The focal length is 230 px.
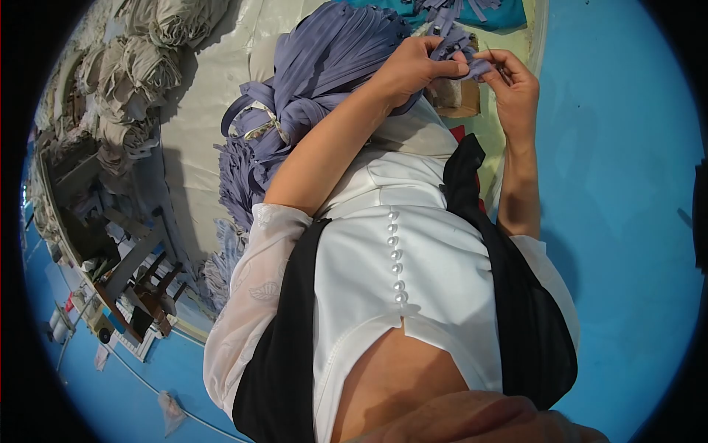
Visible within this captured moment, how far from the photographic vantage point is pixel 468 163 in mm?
366

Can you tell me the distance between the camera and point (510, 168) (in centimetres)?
28.4

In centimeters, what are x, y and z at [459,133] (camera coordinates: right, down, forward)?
(21.5, -19.3, 47.3)

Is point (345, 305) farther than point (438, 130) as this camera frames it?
No

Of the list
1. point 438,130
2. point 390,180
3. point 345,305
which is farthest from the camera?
point 438,130

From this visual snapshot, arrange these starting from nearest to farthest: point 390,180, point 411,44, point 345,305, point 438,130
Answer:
point 345,305 < point 411,44 < point 390,180 < point 438,130

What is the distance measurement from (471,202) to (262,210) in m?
0.310

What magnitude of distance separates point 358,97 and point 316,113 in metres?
0.071

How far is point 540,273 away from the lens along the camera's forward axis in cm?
23.3

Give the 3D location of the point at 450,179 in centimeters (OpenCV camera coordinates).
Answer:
(13.0, -5.8, 33.5)

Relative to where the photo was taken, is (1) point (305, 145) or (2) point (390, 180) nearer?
(1) point (305, 145)

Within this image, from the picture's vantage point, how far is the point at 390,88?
0.230 m

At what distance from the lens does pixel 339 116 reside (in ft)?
0.814

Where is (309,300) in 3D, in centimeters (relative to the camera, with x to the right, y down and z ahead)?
(-5.1, 7.4, 18.6)

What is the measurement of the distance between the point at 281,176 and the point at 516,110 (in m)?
0.307

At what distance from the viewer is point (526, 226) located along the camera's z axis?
30.1cm

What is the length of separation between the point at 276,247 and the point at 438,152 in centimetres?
29.4

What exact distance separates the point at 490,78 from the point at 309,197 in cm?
28.5

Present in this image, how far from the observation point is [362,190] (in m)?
0.315

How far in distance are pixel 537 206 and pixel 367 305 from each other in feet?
0.989

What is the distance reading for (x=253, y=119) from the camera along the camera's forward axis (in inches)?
12.49

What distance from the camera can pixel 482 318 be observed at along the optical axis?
15.7 cm
